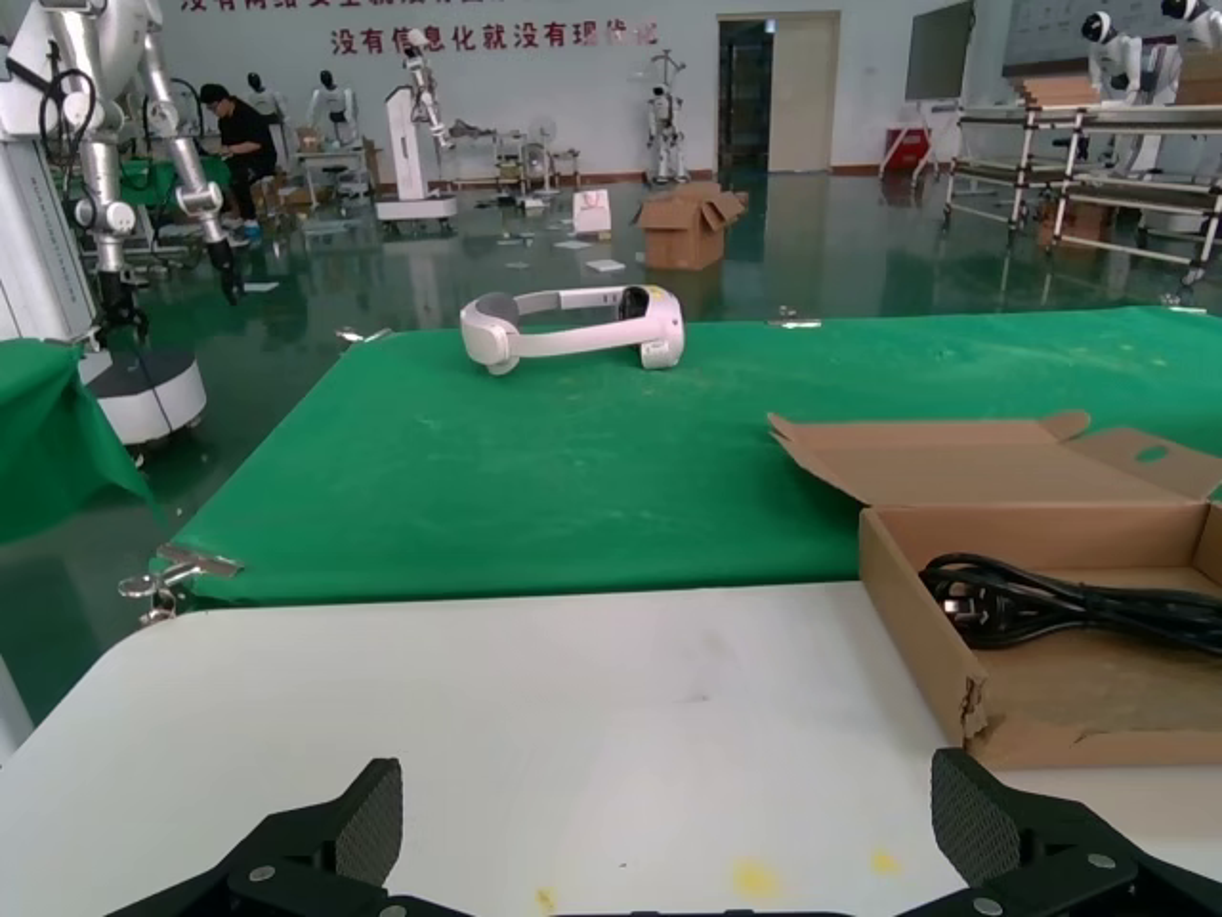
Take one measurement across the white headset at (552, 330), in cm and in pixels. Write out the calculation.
Real span ≈ 25.5 cm
Endpoints: (463, 333), (682, 326)
Span in pixels = sqrt((682 - 463)^2 + (333 - 326)^2) = 219 px
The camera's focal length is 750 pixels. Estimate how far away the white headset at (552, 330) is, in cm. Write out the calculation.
Depth = focal length * real span / span in pixels = 750 * 25.5 / 219 = 87.3 cm
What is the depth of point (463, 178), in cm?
638.5
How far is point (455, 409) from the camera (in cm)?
81.5
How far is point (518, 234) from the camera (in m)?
5.404
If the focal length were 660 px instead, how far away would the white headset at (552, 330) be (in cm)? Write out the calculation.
Depth = focal length * real span / span in pixels = 660 * 25.5 / 219 = 76.8 cm
